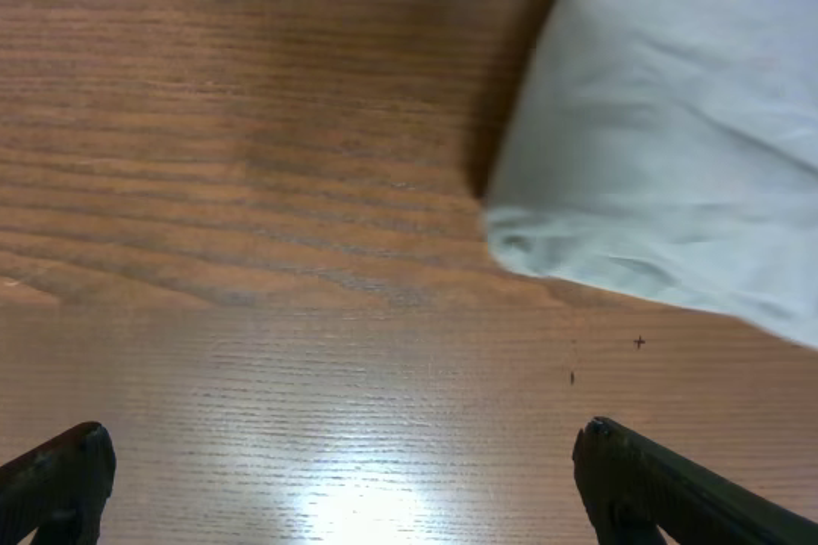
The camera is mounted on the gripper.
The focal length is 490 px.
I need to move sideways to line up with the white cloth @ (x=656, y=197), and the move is 6 in to the right.
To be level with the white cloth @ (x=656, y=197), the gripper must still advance 7 in.
